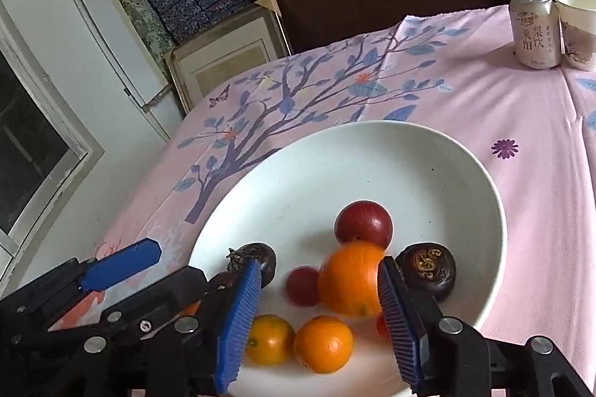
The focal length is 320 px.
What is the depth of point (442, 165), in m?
0.245
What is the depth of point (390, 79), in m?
0.417
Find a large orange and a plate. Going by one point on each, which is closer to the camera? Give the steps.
Large orange: at (347, 281), depth ≈ 17.8 cm
Plate: at (437, 192), depth ≈ 24.4 cm
Compare the depths: 17.8 < 24.4
Closer to the camera: large orange
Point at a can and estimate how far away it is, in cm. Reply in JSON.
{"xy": [535, 19], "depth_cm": 26.5}
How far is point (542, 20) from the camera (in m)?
0.261
